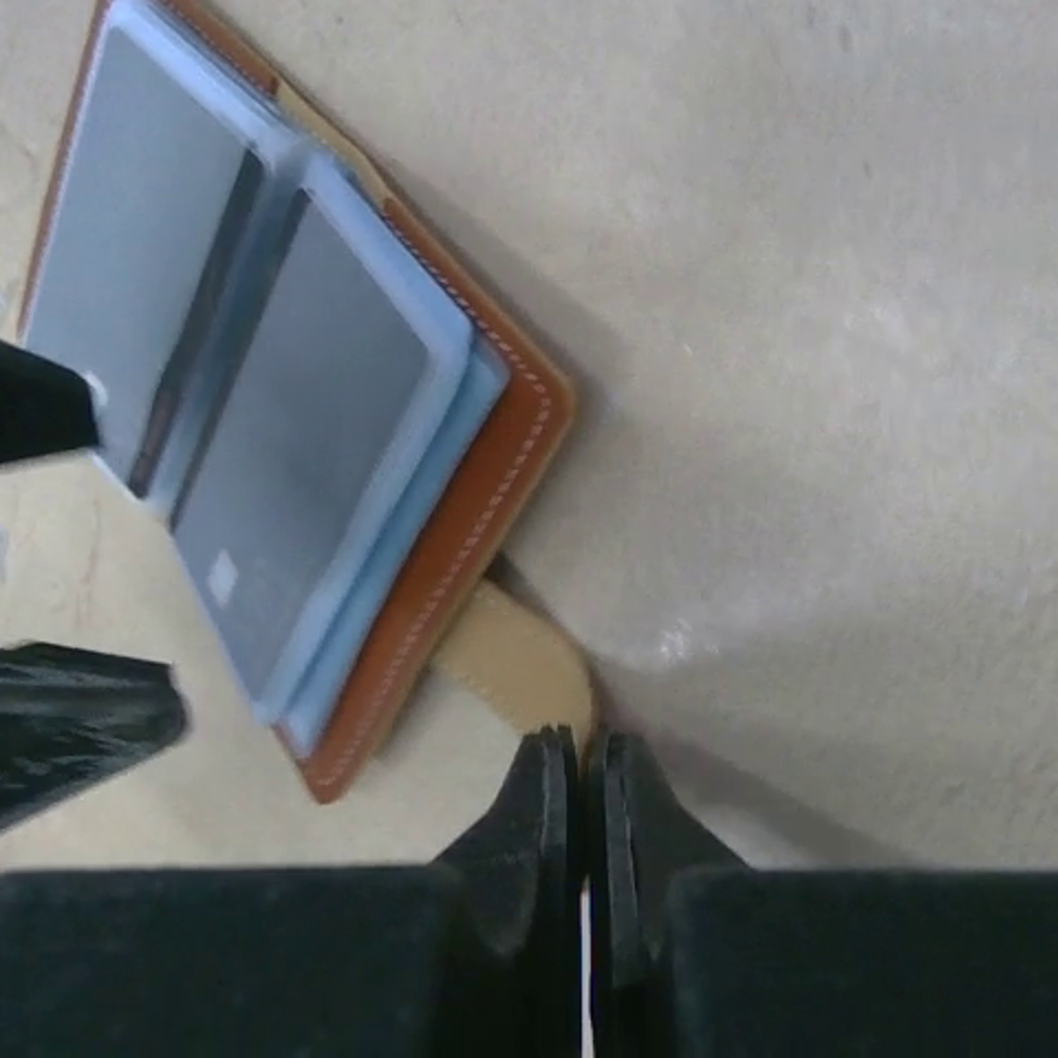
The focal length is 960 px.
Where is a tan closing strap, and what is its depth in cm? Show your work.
Pixel: (505, 655)
Edge pixels: (454, 623), (594, 716)
Apparent span = sqrt((594 - 454)**2 + (716 - 623)**2) = 168 px
Real span ~ 3.1 cm
Depth = focal length * real span / apparent span = 960 * 3.1 / 168 = 17.7 cm
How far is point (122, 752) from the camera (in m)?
0.14
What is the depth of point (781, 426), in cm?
14.2
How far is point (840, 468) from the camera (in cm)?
13.8
